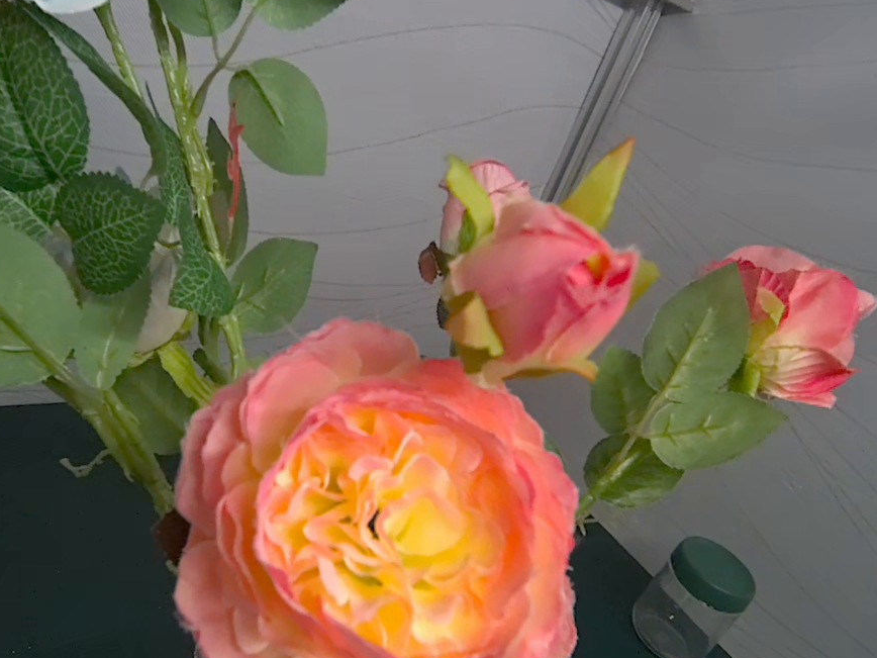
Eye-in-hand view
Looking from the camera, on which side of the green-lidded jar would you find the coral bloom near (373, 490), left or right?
left
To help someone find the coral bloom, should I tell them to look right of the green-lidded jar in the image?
no
